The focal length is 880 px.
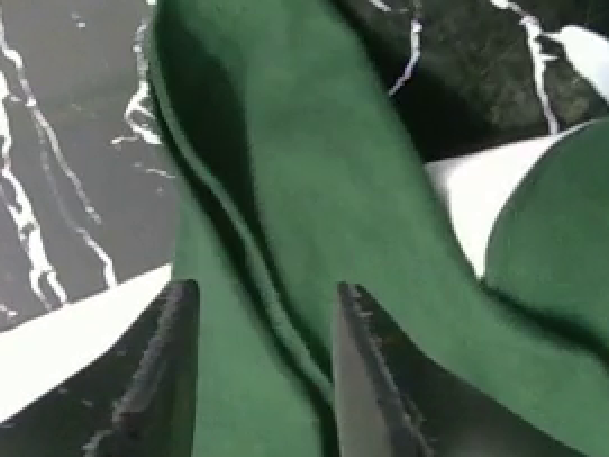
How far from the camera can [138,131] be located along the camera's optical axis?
0.267 meters

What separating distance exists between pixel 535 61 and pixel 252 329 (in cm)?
10.2

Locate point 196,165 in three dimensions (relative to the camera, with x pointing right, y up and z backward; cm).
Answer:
(-2.8, 1.7, -22.8)

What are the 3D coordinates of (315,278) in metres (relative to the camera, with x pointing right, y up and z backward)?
(0.003, -0.012, -0.216)

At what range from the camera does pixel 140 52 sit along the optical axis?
0.251 meters

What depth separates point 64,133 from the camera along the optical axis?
0.967ft

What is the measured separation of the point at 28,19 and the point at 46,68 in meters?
0.017

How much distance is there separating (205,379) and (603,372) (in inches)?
4.51

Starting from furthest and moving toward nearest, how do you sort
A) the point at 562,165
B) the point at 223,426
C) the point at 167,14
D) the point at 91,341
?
the point at 91,341, the point at 223,426, the point at 167,14, the point at 562,165

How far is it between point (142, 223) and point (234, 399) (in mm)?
70

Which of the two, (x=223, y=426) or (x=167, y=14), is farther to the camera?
(x=223, y=426)

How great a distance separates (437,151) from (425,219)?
0.066 ft

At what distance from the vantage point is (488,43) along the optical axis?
17.8 centimetres

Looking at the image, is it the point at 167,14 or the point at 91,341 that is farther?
the point at 91,341

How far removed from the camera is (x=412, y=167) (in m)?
0.185

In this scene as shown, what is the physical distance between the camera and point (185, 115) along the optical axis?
0.746 feet

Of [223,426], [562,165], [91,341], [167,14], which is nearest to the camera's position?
[562,165]

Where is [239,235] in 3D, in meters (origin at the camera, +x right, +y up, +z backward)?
(-0.017, -0.002, -0.228)

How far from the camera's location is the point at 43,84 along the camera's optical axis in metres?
0.292

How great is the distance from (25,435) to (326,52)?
0.131 metres

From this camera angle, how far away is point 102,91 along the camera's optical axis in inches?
10.69

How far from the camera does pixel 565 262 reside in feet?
0.545
